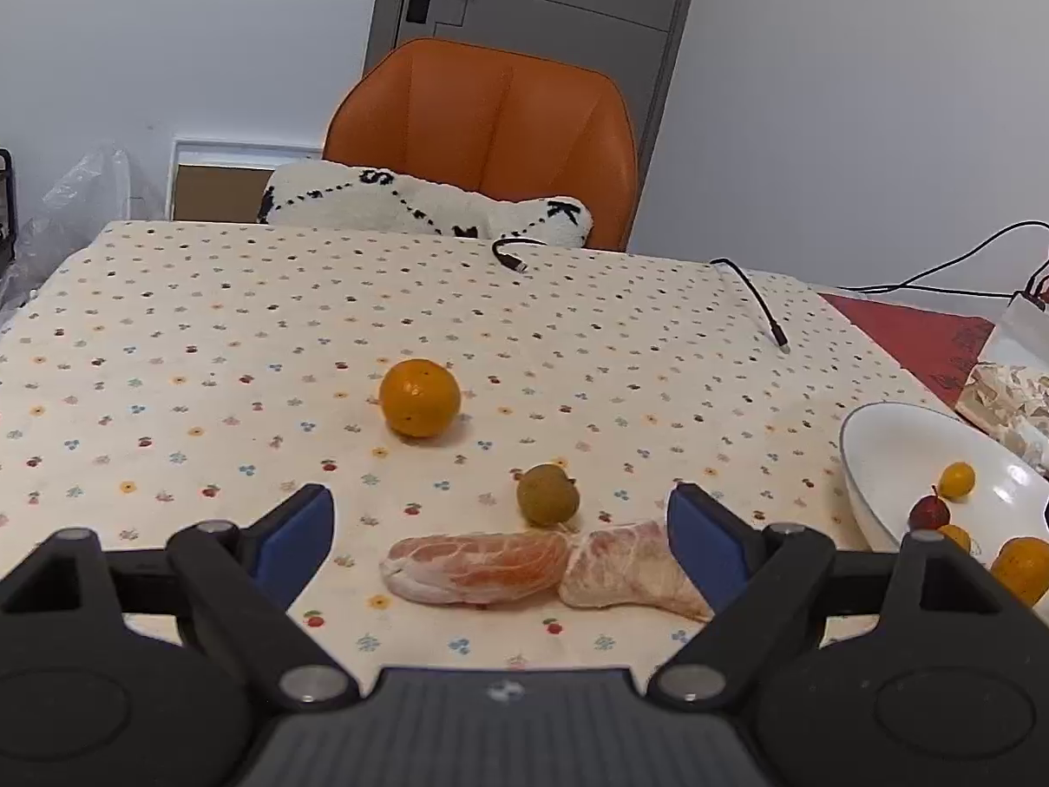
Prompt: Keeping the red fruit at (927, 514) where it is, which way must the peeled pomelo segment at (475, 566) be moved to reach it, right or left?
Response: right

Prompt: In camera terms, the target is the red fruit at (927, 514): what left/right, up/down and forward/back move should the brown fruit at (1024, 566) make to get there?
Response: 3.4 centimeters to the left / 2.0 centimeters up / 5.6 centimeters forward

Prompt: The small yellow fruit at (547, 495) is where the brown fruit at (1024, 566) has to end up. Which way does it move, left or right?
Response: left

